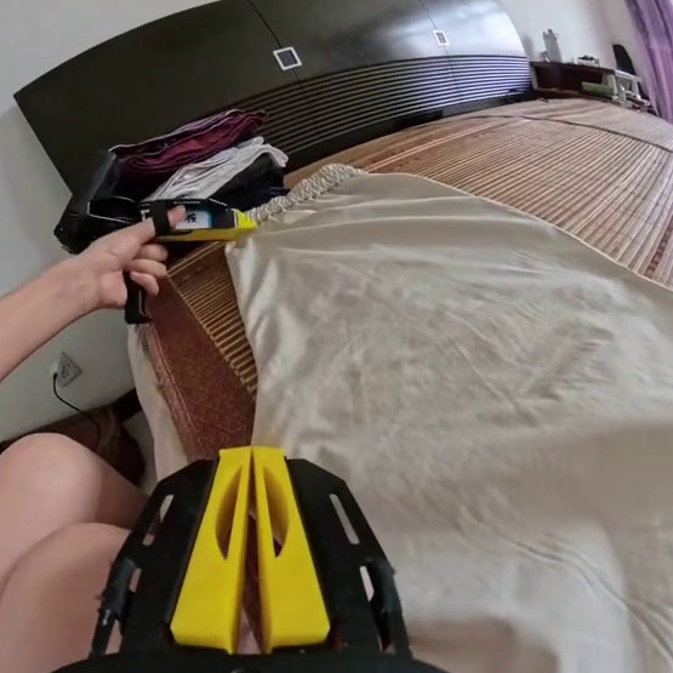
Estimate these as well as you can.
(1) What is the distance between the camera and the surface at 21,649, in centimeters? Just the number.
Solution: 15
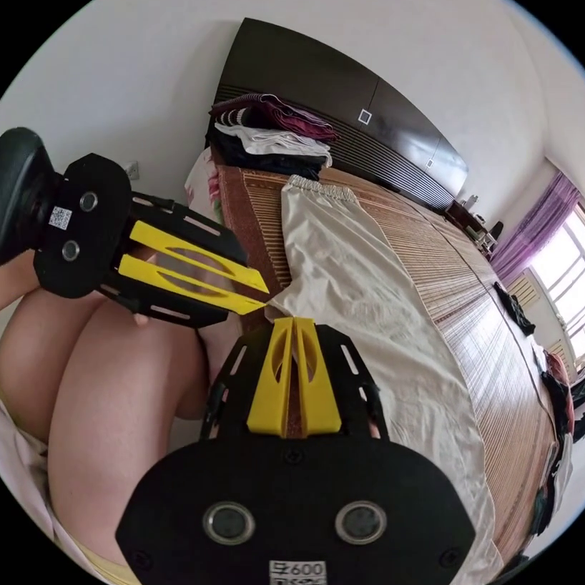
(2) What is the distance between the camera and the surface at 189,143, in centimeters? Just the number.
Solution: 134
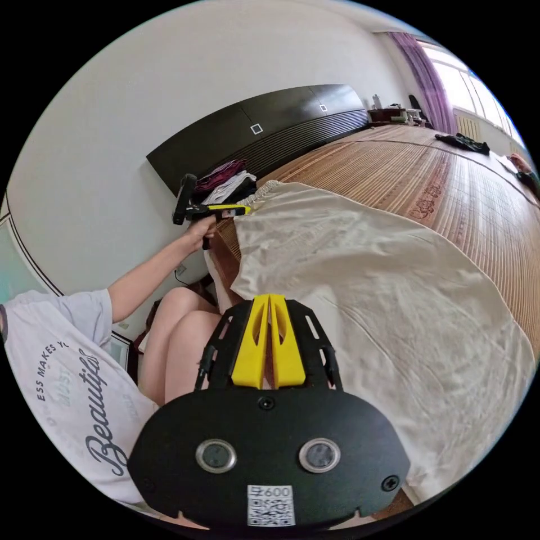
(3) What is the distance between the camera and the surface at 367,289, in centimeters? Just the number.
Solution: 34
